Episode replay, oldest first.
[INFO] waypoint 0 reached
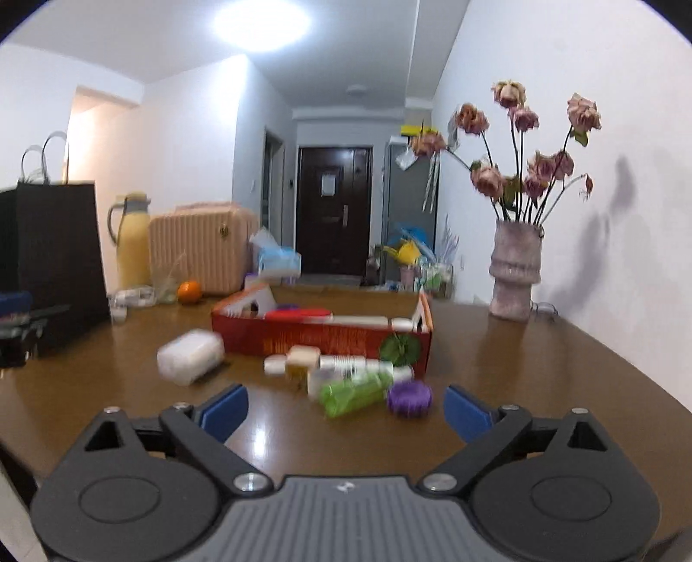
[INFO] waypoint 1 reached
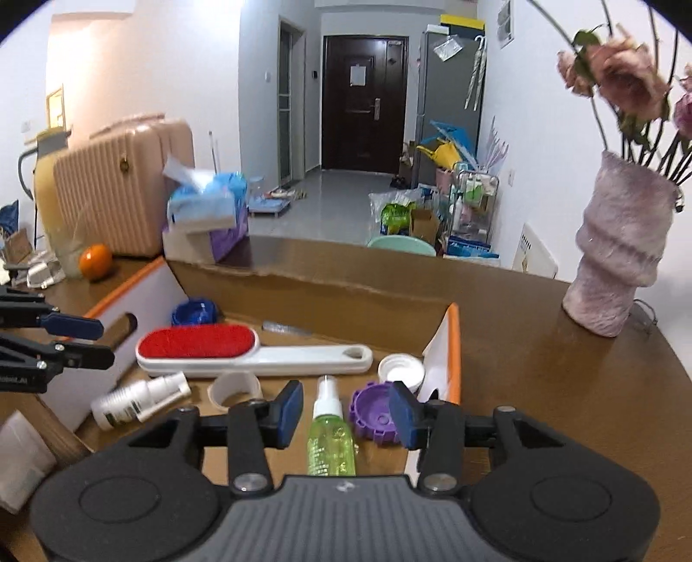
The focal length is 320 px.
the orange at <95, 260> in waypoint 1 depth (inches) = 16
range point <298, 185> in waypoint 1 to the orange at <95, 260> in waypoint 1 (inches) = 144
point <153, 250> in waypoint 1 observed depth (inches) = 18
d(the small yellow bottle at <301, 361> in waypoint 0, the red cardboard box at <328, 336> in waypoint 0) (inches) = 2
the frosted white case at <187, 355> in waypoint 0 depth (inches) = 15
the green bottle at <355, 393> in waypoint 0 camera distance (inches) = 13
